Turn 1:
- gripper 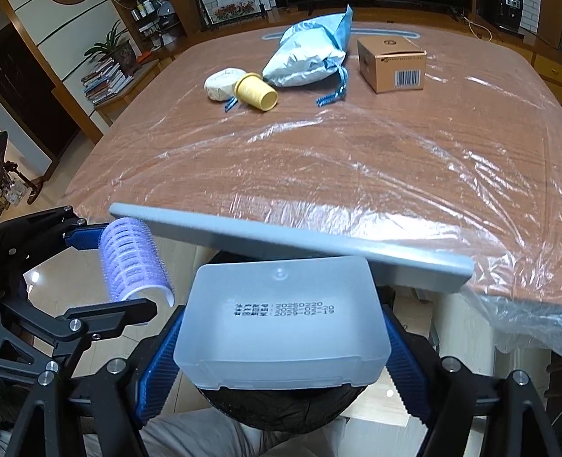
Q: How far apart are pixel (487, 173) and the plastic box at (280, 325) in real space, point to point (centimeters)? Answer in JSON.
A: {"result_cm": 19.8}
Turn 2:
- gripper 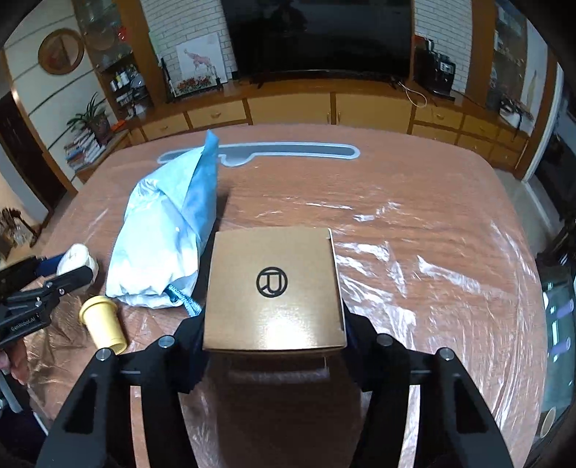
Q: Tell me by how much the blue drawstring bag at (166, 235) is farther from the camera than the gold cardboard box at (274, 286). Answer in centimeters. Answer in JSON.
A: {"result_cm": 3.1}
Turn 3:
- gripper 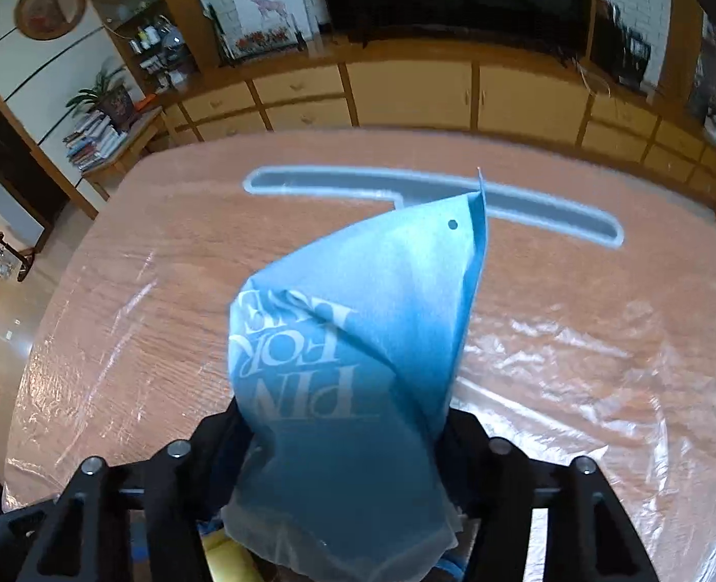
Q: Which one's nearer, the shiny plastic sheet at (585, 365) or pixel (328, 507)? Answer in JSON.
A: {"result": "pixel (328, 507)"}
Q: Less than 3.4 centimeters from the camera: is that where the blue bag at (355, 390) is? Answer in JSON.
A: {"result": false}
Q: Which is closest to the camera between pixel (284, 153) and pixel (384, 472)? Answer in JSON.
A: {"result": "pixel (384, 472)"}
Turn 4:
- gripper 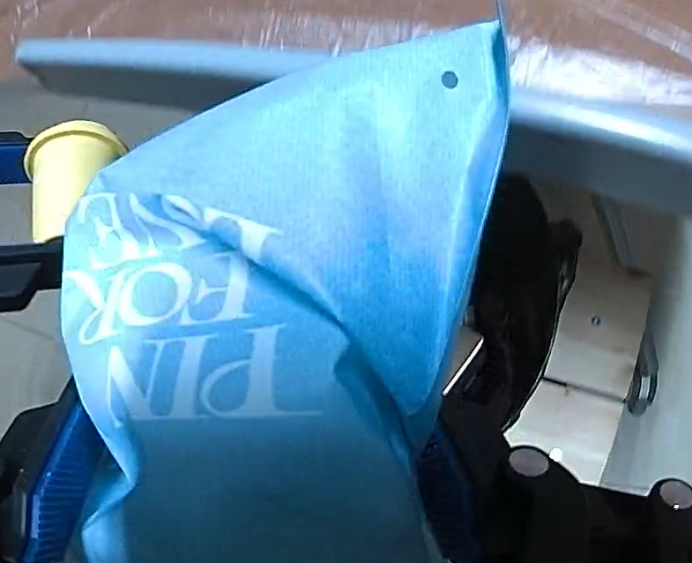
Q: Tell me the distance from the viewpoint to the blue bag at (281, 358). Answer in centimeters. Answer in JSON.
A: {"result_cm": 7.8}
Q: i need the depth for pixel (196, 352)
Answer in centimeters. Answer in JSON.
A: {"result_cm": 7.9}
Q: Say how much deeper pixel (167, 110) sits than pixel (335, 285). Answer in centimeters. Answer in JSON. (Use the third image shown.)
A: {"result_cm": 124.0}
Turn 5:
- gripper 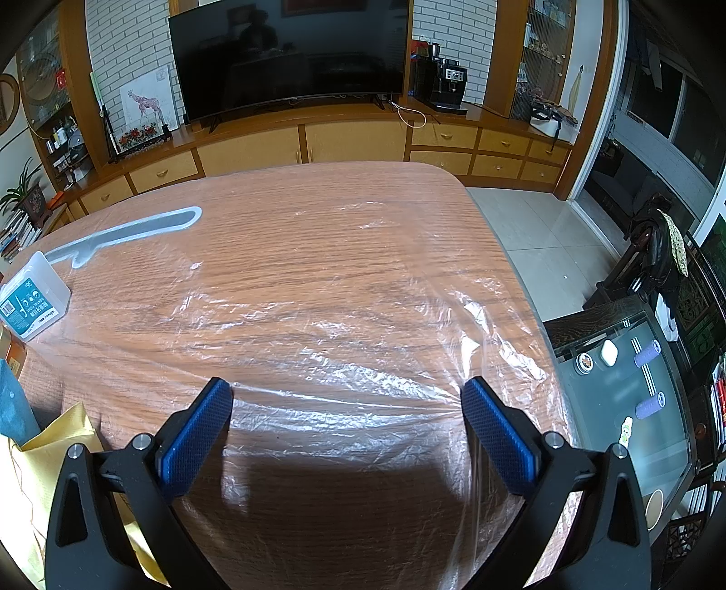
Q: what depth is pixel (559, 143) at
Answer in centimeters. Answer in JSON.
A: {"result_cm": 133.6}
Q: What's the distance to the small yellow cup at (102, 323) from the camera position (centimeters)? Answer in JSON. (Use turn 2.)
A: {"result_cm": 11.4}
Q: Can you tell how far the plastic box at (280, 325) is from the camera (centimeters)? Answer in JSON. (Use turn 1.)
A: {"result_cm": 9.6}
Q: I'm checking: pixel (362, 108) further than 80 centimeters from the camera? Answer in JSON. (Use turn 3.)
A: {"result": true}
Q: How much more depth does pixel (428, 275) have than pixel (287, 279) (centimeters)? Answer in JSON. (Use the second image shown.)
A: {"result_cm": 5.0}
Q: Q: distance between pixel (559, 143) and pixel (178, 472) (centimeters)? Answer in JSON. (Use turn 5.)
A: {"result_cm": 237.9}
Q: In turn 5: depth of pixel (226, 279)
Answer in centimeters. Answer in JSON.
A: {"result_cm": 15.1}
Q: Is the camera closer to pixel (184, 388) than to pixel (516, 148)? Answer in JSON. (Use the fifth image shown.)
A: {"result": true}
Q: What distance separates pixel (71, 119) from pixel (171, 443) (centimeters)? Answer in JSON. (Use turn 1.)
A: {"result_cm": 380.9}
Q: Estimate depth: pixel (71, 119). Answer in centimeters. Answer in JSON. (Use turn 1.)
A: {"result_cm": 250.7}
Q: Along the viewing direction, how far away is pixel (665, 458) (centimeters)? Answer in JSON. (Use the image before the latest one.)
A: {"result_cm": 77.9}
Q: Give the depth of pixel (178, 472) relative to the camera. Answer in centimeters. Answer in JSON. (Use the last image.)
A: {"result_cm": 5.9}
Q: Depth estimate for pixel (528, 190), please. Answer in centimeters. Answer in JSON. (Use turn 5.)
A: {"result_cm": 170.1}
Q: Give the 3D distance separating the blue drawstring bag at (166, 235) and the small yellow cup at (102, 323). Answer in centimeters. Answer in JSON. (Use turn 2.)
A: {"result_cm": 9.2}
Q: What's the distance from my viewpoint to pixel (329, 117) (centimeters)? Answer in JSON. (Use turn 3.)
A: {"result_cm": 137.3}
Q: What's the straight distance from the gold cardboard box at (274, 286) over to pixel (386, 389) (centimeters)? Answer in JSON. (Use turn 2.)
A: {"result_cm": 5.8}
